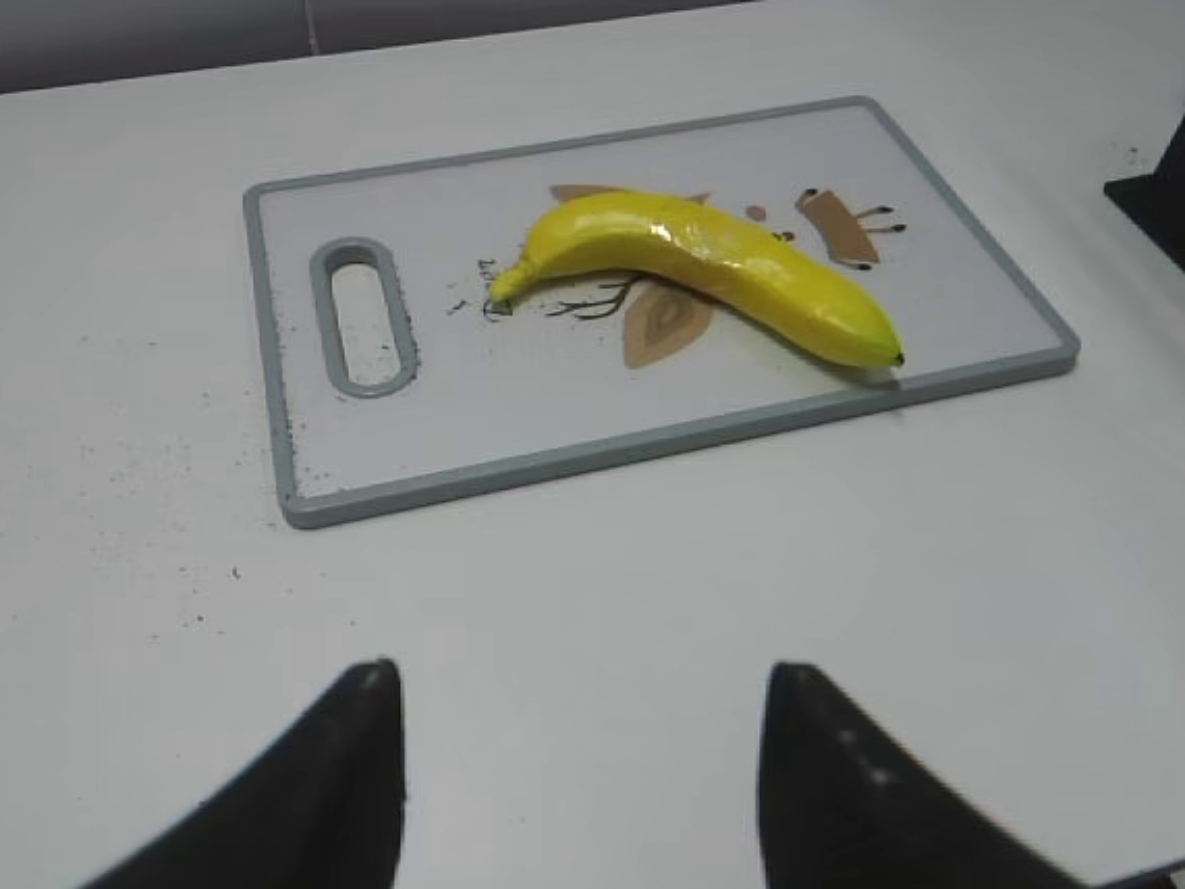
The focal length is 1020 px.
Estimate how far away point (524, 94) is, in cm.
59.0
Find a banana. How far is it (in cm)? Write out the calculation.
Location: (727, 258)
Opposite edges: (527, 238), (874, 301)
Size in pixels = sqrt((874 - 527)^2 + (301 - 238)^2) = 353 px
True size: about 15.5 cm
Depth = focal length * true size / size in pixels = 1020 * 15.5 / 353 = 44.8 cm
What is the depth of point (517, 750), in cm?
33.8
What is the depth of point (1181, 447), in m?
0.419
